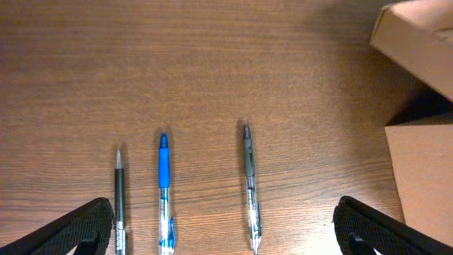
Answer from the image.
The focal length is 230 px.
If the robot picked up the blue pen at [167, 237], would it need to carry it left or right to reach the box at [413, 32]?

right

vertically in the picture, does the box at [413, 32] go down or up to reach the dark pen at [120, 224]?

down

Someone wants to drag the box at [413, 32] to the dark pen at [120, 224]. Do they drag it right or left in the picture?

left

